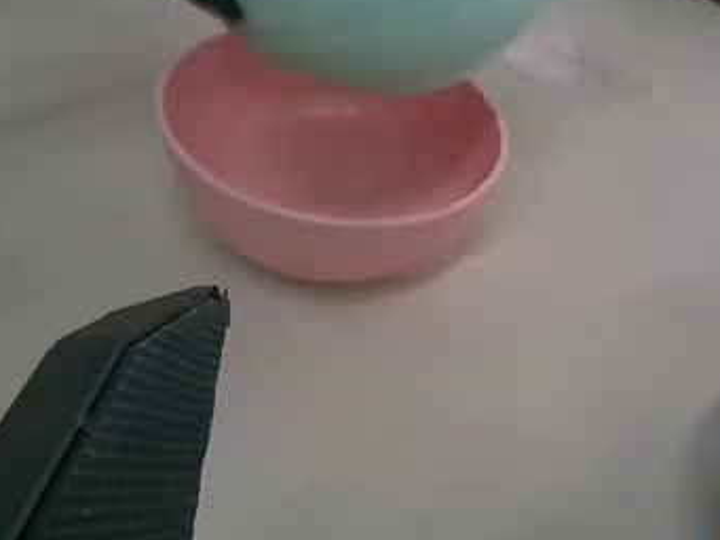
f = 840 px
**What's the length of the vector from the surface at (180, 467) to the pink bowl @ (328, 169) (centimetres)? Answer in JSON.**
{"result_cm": 28.1}

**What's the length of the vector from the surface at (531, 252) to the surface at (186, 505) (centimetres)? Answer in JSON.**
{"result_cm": 27.9}

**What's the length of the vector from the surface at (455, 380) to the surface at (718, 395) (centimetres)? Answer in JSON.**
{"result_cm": 10.4}

